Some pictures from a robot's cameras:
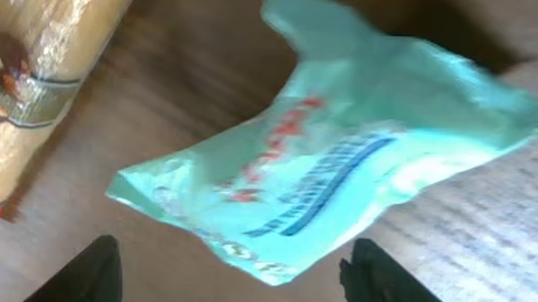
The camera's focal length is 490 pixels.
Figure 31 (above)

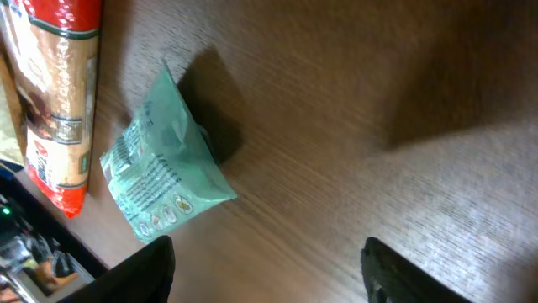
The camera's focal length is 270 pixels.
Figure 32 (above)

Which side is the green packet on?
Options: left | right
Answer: left
